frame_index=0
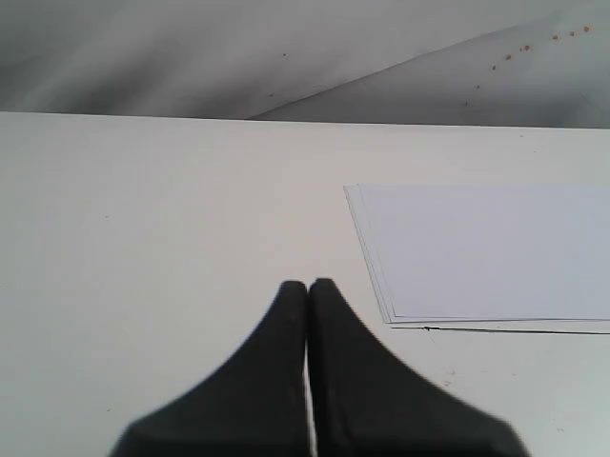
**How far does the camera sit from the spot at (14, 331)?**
The spot at (14, 331) lies at roughly 13.7 inches from the camera.

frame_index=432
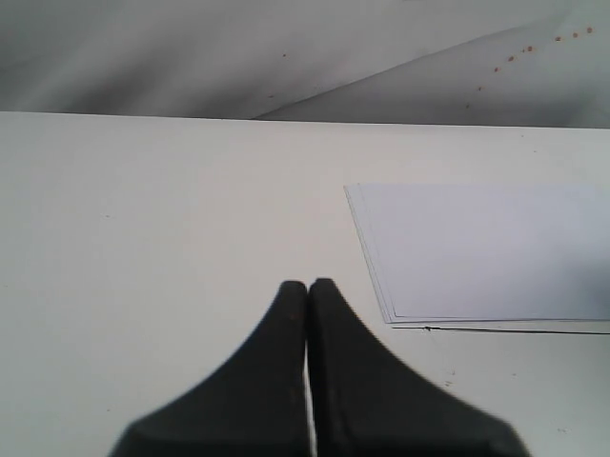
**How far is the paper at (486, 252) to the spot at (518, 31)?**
The 3D distance between the paper at (486, 252) and the spot at (518, 31) comes to 16.8 inches.

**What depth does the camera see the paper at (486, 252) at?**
Along the camera's viewing axis, the paper at (486, 252) is 17.9 inches out.

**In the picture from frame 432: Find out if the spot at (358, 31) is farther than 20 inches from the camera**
yes

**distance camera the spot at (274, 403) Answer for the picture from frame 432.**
The spot at (274, 403) sits 2.5 inches from the camera.

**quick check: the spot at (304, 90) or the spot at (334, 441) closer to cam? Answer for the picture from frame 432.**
Between the spot at (304, 90) and the spot at (334, 441), the lens is nearest to the spot at (334, 441).

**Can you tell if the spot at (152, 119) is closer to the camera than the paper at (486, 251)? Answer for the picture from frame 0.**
no

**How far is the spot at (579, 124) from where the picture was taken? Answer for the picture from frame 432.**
The spot at (579, 124) appears at a camera distance of 32.0 inches.

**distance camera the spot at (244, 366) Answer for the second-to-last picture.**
Measured from the camera, the spot at (244, 366) is 3.0 inches away.

